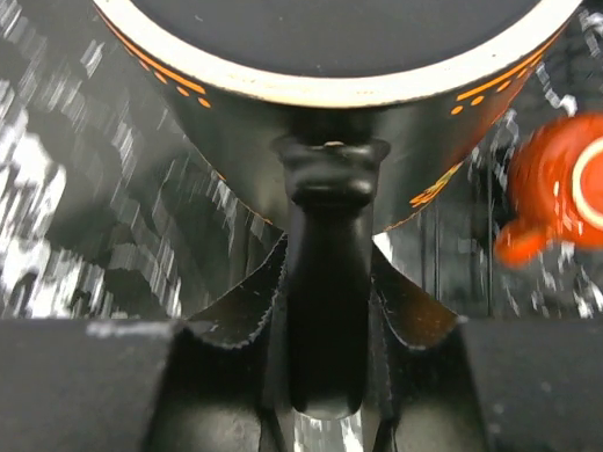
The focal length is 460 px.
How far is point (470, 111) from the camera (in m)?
0.083
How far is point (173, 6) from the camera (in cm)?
7.4
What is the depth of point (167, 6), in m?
0.074
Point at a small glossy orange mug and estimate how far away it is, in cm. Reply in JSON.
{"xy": [587, 174], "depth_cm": 25.0}
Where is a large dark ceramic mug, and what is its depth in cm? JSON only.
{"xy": [334, 46], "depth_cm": 7.2}
